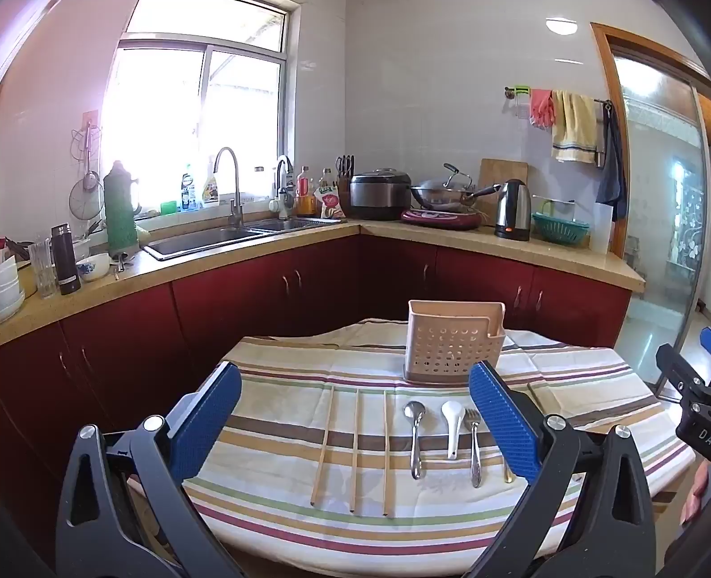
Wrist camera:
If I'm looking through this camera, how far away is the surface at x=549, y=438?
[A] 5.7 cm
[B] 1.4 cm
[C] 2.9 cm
[A]
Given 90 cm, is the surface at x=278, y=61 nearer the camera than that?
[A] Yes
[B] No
[B]
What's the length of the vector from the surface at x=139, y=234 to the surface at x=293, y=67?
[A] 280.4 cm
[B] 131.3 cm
[B]
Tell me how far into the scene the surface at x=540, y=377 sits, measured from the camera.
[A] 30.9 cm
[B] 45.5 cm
[B]
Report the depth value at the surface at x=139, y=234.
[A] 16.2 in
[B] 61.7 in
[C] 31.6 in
[C]
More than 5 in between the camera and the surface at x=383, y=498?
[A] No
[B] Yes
[B]
